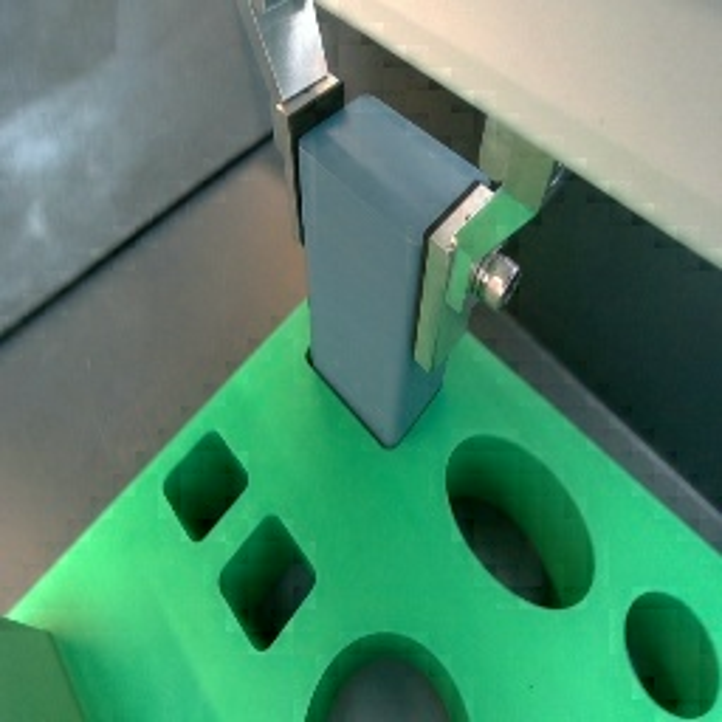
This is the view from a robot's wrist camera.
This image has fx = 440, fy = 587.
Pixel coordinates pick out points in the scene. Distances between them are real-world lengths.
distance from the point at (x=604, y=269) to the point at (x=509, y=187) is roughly 13.5 centimetres
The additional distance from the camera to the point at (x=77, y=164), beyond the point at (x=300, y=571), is 8.4 centimetres.
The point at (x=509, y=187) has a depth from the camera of 10.1 centimetres.
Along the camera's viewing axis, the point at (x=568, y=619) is 14.1 centimetres out.
